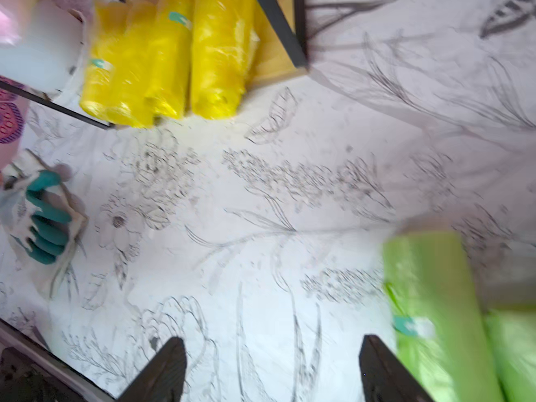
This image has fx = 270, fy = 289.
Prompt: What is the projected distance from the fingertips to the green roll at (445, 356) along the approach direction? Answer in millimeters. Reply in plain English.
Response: It's 42 mm.

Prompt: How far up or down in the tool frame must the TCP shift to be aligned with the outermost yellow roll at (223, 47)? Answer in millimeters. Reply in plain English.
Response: It's 89 mm up.

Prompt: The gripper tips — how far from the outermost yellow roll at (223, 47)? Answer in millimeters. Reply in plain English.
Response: 247 mm.

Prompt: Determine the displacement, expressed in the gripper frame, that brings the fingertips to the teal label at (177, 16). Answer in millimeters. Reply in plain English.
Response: The gripper should go 107 mm left, 118 mm up and 288 mm forward.

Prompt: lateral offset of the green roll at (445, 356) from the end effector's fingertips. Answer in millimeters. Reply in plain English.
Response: From here, 100 mm right.

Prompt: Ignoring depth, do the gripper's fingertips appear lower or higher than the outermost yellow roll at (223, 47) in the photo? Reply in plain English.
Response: In the photo, the gripper's fingertips appear lower than the outermost yellow roll at (223, 47).

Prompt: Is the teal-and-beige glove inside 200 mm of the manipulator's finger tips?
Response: No.

